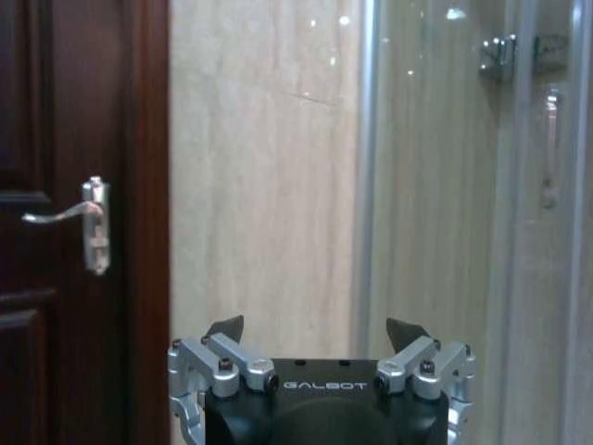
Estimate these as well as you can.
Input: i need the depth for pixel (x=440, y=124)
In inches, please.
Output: about 41.7 inches
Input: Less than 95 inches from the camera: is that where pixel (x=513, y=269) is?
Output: yes
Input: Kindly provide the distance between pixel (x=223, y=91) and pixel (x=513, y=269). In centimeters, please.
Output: about 124.8 centimeters
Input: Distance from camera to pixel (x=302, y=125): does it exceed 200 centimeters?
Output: no
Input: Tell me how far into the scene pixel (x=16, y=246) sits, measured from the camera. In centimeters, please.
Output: about 53.2 centimeters
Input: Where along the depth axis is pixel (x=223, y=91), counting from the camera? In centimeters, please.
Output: about 62.4 centimeters
